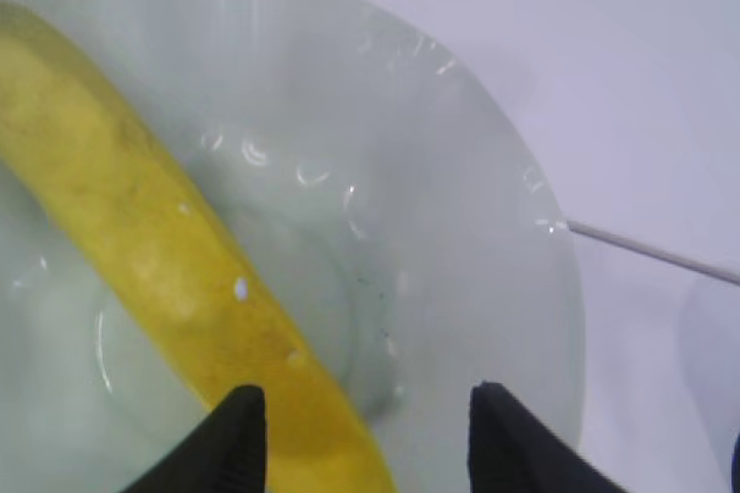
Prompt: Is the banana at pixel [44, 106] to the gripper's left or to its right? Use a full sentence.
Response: To center on the banana at pixel [44, 106], the arm must translate left.

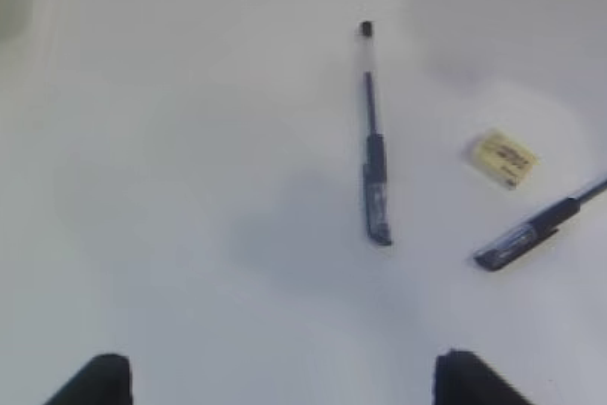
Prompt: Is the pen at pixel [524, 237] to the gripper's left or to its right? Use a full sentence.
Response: To center on the pen at pixel [524, 237], the arm must translate right.

